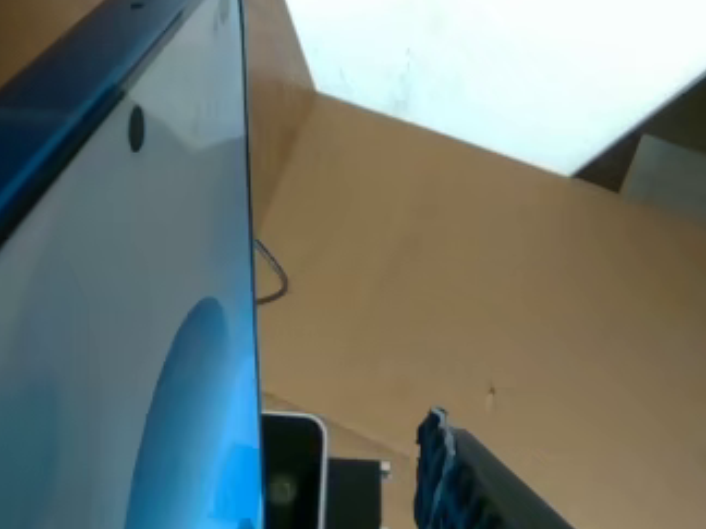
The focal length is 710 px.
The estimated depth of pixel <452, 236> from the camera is 92.9cm.
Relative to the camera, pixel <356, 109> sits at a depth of 95.6cm.
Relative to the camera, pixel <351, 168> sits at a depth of 95.2cm.
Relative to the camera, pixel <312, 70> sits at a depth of 89.5cm.
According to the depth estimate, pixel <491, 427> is 91.1cm from the camera.
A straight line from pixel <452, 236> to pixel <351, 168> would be 15.9cm long.
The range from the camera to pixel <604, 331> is 90.0cm.
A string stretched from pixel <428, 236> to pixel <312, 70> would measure 26.0cm.
